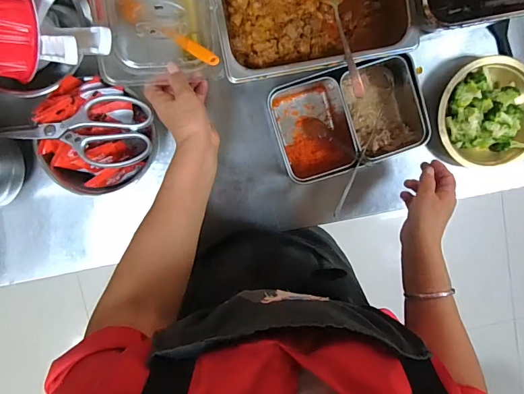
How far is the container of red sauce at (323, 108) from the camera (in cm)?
59.8
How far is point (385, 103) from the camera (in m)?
0.577
